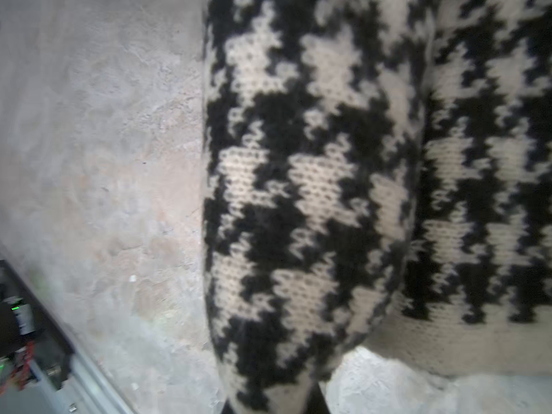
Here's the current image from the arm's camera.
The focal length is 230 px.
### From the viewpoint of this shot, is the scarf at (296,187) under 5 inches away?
yes

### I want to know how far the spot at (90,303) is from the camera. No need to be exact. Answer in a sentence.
I'd estimate 10 inches.

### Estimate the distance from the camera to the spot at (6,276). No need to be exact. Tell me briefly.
13 inches, roughly.

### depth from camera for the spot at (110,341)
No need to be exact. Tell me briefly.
Somewhere near 10 inches.

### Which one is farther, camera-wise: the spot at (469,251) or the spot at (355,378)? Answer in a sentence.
The spot at (355,378) is the more distant one.

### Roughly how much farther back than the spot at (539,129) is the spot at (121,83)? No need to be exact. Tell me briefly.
5 inches farther.

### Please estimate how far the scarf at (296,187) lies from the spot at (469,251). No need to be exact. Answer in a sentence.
It comes to 4 inches.

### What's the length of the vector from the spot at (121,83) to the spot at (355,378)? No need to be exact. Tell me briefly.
11 inches

